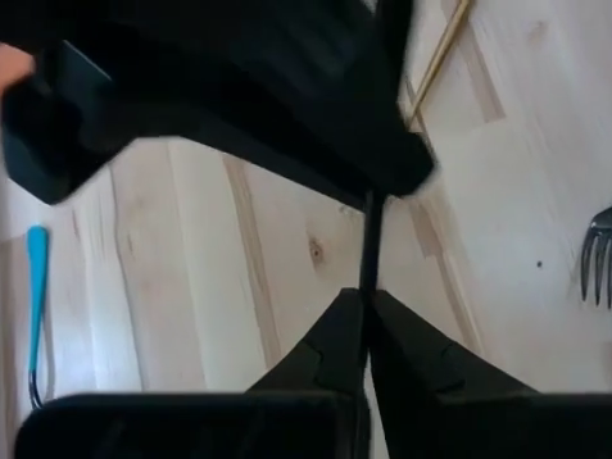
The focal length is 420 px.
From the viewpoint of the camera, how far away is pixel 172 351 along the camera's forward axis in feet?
0.911

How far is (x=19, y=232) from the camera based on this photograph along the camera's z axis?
348 mm

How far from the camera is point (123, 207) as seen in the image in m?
0.314

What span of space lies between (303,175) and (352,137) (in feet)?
0.070

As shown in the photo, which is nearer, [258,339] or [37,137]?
[37,137]

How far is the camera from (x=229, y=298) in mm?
270

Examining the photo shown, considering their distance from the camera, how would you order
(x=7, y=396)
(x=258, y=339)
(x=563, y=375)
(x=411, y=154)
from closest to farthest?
(x=411, y=154), (x=563, y=375), (x=258, y=339), (x=7, y=396)

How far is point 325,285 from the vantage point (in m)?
0.248

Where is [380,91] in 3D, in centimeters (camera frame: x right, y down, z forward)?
(1.7, -3.2, 9.6)

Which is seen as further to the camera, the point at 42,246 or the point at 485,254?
the point at 42,246

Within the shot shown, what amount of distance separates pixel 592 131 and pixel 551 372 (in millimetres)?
127

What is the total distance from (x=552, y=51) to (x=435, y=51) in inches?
2.53

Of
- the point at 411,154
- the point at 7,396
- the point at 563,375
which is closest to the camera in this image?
the point at 411,154

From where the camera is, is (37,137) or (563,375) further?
(563,375)

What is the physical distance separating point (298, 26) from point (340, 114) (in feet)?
0.063

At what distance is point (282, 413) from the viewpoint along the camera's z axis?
3.5 centimetres

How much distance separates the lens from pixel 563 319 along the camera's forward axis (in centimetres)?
20.0

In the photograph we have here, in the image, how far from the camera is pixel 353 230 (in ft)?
0.814

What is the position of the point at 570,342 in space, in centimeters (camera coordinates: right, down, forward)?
(13.1, 5.6, 19.8)

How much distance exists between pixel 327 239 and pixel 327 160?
0.478 ft

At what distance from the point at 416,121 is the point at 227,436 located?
0.780 feet

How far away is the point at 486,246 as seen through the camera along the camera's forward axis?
22.0 centimetres

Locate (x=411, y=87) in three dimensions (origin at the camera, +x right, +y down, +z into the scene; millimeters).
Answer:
(64, -86, 250)
